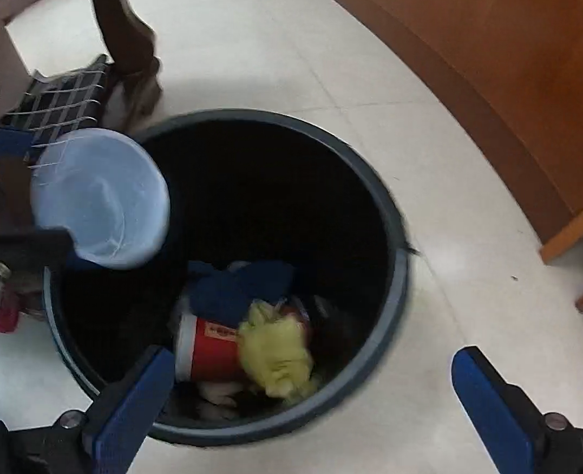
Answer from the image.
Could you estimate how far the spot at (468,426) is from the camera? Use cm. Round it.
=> Approx. 35 cm
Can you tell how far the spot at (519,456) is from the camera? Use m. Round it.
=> Approx. 0.05 m
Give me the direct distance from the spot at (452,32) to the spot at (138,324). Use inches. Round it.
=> Approx. 31 in
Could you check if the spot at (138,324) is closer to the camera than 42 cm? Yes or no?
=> Yes
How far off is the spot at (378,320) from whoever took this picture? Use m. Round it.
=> Approx. 0.18 m
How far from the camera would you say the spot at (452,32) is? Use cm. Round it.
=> Approx. 57 cm
